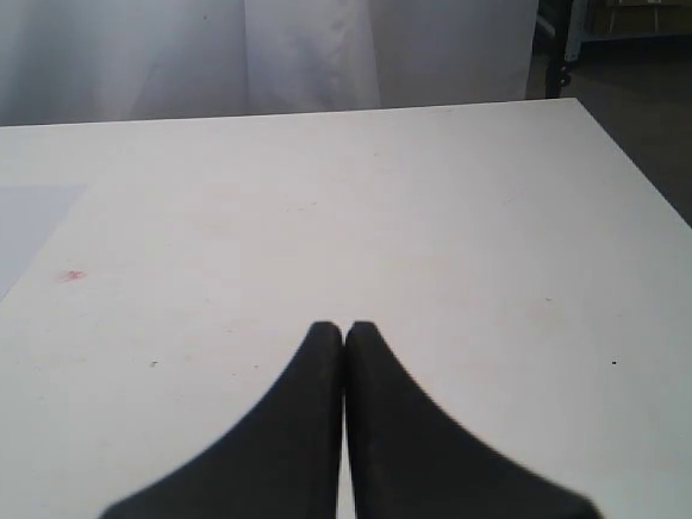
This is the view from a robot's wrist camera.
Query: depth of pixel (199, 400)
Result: Its depth is about 34.1 cm.
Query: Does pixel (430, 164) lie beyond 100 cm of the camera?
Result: No.
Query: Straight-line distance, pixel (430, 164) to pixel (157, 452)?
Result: Best guess: 36.8 cm.
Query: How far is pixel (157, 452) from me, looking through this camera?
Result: I'd say 31.4 cm.
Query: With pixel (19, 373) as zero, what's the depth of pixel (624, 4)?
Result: It's 230.6 cm deeper.
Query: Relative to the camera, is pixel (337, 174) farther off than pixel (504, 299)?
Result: Yes.
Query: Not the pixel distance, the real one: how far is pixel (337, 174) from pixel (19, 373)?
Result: 31.4 cm
